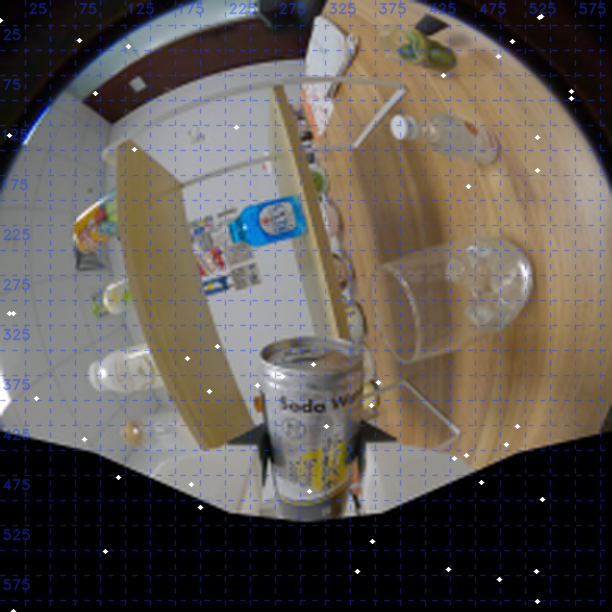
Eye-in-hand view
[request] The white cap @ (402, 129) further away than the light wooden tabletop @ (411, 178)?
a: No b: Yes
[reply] a
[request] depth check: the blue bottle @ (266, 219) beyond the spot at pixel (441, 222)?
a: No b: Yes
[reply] a
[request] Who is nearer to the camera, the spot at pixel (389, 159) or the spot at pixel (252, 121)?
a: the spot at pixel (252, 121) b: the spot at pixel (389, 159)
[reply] b
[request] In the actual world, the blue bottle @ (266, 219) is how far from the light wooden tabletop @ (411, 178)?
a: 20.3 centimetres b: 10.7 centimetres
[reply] a
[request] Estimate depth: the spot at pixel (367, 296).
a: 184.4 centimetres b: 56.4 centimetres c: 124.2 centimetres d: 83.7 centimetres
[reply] b
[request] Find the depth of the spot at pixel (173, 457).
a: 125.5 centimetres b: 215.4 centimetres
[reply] a
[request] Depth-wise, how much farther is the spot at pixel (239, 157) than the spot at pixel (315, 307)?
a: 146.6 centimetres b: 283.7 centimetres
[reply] a
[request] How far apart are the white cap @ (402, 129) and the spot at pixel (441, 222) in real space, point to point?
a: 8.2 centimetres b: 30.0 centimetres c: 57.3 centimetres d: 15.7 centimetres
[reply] d
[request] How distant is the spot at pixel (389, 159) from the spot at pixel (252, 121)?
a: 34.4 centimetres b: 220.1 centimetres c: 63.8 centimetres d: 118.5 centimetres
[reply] b
